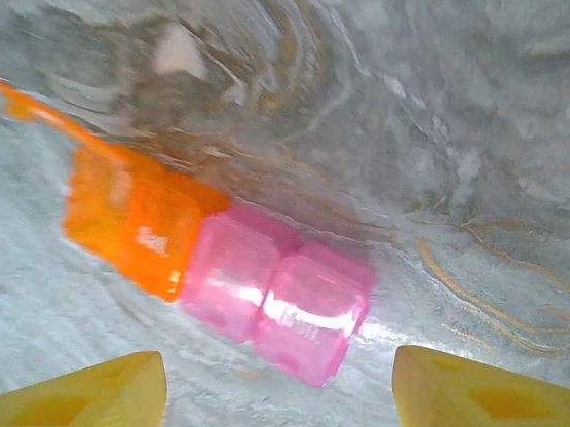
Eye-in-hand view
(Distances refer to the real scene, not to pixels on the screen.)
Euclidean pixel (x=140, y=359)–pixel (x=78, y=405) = 1.6 cm.
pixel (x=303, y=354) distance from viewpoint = 12.5 cm.
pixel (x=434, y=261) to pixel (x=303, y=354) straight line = 5.1 cm.
